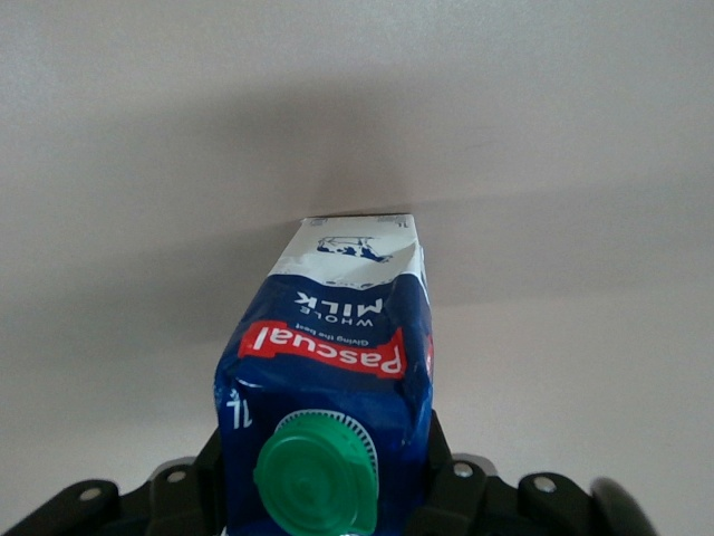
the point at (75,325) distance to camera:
33.4 centimetres
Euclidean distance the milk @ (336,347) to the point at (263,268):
19.4 centimetres
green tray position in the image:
green tray not found
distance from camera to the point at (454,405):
36.0 centimetres
